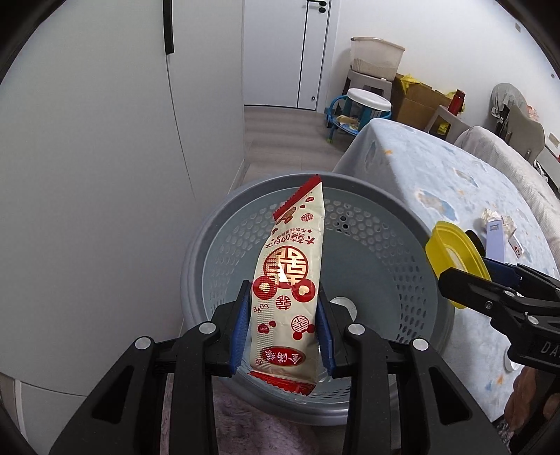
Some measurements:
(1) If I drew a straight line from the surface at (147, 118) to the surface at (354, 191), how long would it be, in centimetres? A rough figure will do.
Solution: 35
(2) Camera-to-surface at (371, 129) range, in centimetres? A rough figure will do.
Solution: 45
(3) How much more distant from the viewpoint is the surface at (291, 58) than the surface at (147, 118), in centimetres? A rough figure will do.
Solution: 97
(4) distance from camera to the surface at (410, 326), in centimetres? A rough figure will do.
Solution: 20
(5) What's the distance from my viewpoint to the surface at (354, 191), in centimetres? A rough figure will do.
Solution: 26
